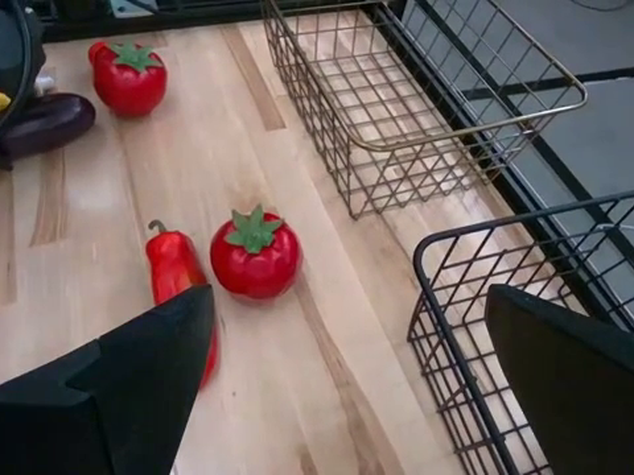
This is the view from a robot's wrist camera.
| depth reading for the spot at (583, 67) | 218.1 centimetres |
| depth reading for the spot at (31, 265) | 34.6 centimetres |
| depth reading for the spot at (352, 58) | 54.3 centimetres |
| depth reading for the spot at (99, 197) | 38.9 centimetres |
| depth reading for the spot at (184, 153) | 42.8 centimetres |
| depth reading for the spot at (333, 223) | 40.2 centimetres |
